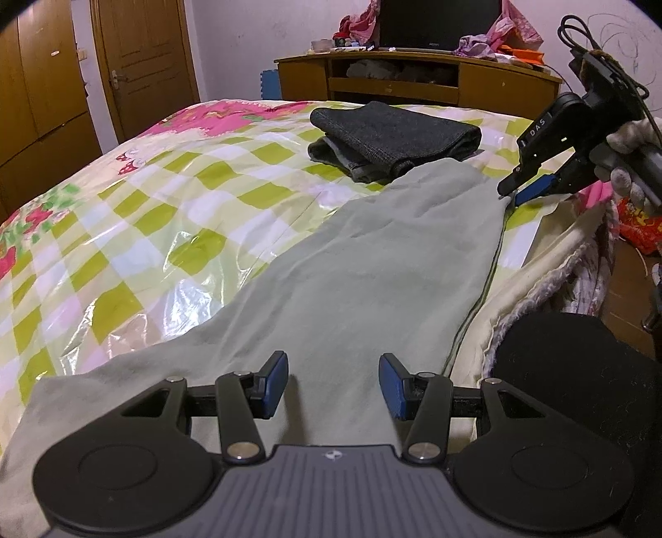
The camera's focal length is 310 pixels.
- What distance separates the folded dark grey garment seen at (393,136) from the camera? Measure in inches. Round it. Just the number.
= 16
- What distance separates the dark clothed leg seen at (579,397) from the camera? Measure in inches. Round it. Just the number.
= 5
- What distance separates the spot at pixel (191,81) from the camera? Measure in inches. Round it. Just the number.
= 89
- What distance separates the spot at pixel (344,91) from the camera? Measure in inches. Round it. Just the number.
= 48
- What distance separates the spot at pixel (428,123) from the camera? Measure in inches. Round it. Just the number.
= 18
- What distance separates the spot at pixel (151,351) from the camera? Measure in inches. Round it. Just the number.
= 8
